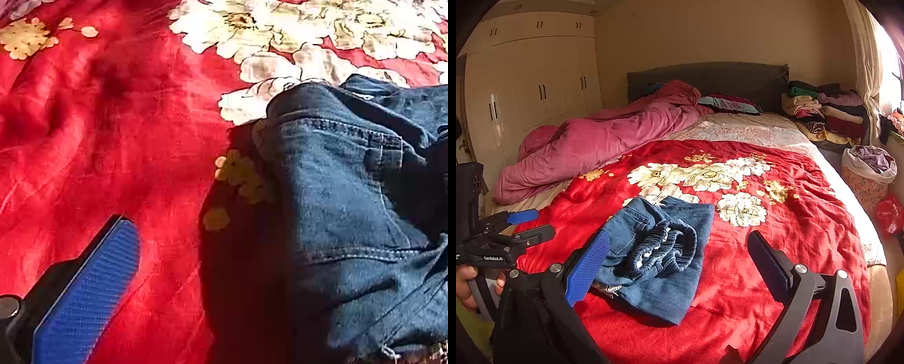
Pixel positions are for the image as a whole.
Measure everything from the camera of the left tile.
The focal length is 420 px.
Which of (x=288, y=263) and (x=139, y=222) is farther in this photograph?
(x=139, y=222)

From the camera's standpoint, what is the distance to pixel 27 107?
32.4 centimetres

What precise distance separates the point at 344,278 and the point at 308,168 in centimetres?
7.2

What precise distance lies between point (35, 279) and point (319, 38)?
13.42 inches

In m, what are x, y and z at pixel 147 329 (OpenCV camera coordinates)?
(-0.044, 0.080, 0.218)

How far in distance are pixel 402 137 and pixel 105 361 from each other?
23.1cm

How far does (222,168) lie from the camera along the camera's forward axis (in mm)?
285

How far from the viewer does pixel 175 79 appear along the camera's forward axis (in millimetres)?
333

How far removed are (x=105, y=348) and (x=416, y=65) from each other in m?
0.369

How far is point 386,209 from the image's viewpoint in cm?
23.9

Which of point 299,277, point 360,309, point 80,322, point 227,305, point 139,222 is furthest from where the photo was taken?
point 139,222

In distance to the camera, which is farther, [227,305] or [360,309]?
[227,305]

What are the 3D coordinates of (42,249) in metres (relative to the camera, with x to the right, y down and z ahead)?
(-0.112, 0.045, 0.242)

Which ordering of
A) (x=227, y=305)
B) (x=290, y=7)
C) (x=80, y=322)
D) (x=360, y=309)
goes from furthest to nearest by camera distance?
(x=290, y=7)
(x=227, y=305)
(x=360, y=309)
(x=80, y=322)

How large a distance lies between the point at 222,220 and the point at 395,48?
0.275 meters

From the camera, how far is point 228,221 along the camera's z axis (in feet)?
0.858

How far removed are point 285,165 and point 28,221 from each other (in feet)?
0.546

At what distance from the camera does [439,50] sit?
408 mm

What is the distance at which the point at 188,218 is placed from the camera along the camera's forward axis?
10.33 inches

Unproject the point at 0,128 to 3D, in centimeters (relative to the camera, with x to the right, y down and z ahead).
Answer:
(-18.6, -3.5, 31.5)

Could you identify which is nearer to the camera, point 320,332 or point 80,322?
point 80,322

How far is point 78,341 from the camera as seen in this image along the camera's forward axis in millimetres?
88

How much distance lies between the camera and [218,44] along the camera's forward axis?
0.376 metres
